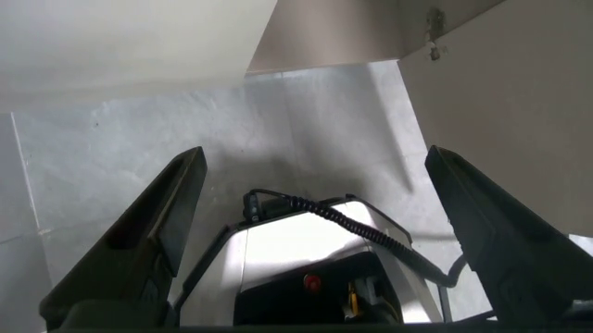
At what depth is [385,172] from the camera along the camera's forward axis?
81.0 centimetres

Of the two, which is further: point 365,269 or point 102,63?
point 365,269

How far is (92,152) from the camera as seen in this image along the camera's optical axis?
617mm

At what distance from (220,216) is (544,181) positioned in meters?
0.62

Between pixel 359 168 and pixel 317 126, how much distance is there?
0.520 feet

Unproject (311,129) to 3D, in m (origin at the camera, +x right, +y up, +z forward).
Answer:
(0.040, 0.102, 0.754)

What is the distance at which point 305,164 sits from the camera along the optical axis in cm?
75.6

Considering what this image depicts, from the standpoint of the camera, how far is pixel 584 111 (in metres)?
0.39

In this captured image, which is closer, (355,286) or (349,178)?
(355,286)

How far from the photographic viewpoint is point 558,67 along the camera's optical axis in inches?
15.88

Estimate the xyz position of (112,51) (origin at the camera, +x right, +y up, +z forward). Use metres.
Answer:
(-0.196, 0.127, 0.320)

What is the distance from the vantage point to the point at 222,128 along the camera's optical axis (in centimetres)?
69.4

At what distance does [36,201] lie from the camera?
23.35 inches

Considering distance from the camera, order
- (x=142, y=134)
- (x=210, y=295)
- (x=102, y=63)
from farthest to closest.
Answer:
(x=142, y=134) → (x=210, y=295) → (x=102, y=63)

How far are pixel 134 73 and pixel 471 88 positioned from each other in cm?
54.5

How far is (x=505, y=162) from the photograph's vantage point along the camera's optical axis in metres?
0.52

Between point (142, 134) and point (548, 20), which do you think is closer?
point (548, 20)

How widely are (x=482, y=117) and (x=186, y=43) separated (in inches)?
19.55

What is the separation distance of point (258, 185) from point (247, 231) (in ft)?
0.86

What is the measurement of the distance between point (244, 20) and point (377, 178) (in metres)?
0.59

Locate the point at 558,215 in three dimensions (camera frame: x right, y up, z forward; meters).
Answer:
(0.407, -0.072, 0.461)

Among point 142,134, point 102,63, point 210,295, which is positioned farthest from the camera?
point 142,134

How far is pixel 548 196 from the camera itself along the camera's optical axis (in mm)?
466
